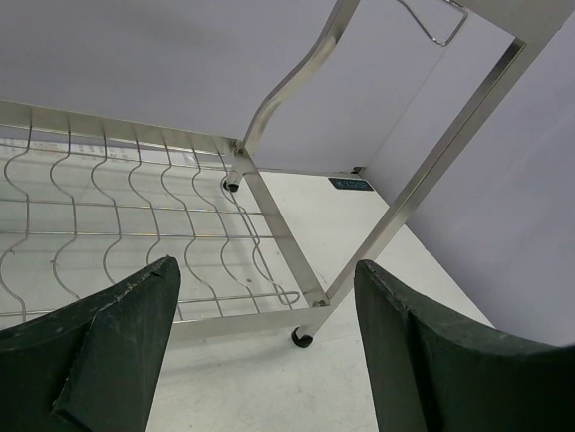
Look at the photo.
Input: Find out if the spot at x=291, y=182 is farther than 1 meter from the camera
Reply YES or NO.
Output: NO
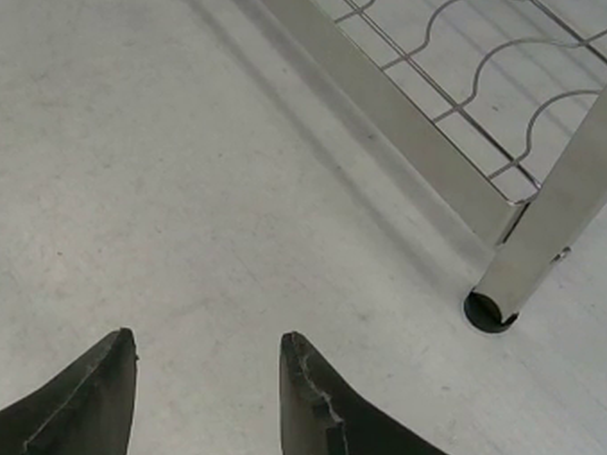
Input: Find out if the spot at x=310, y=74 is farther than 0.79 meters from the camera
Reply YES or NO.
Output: NO
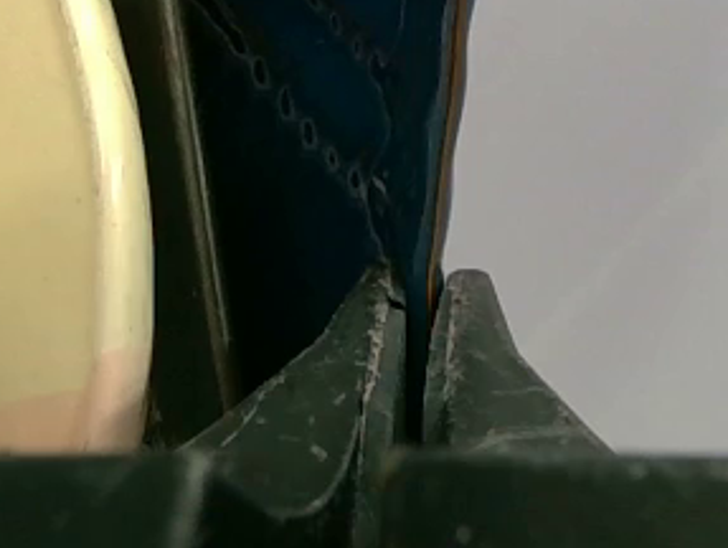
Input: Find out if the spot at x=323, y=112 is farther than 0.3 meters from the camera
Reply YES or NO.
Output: NO
